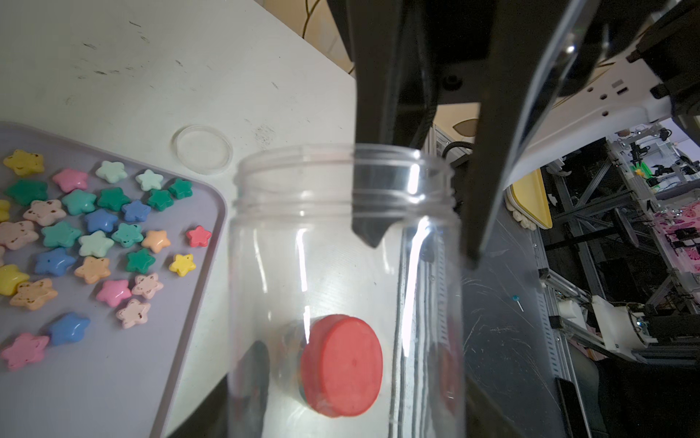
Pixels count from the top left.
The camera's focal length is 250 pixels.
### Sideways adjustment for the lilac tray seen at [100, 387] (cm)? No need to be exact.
21 cm left.

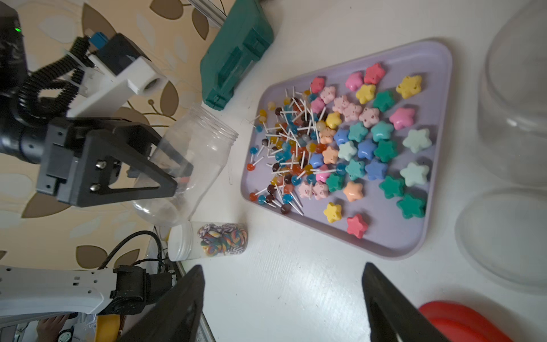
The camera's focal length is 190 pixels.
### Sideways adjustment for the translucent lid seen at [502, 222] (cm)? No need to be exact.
18 cm right.

